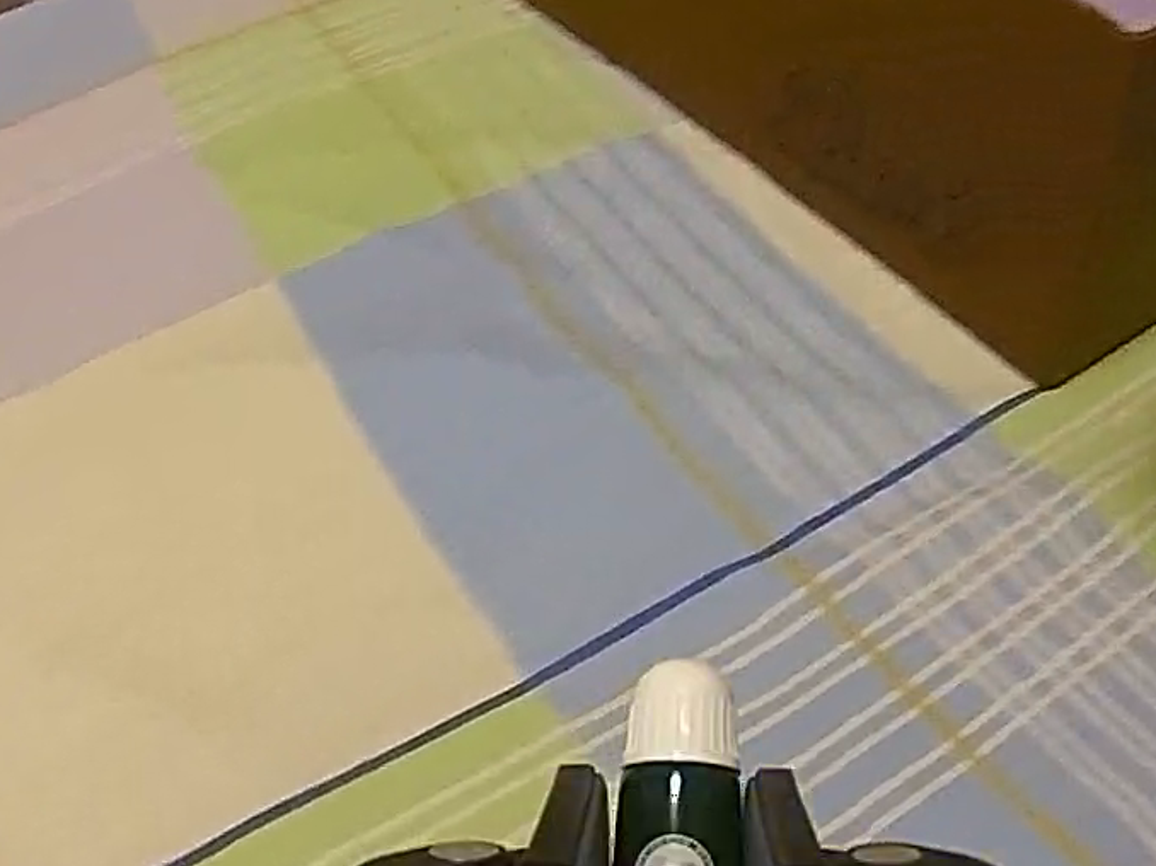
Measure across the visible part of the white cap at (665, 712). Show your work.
Real span ~ 1.2 cm
Edge pixels: (629, 711), (733, 715)
Span in pixels = sqrt((733 - 629)**2 + (715 - 711)**2) = 104 px
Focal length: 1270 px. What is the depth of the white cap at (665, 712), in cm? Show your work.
Distance = focal length * real span / span in pixels = 1270 * 1.2 / 104 = 14.7 cm
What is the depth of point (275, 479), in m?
0.331
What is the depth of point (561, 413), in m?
0.349
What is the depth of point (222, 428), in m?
0.344
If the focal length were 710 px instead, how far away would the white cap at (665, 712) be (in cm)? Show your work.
Distance = focal length * real span / span in pixels = 710 * 1.2 / 104 = 8.2 cm
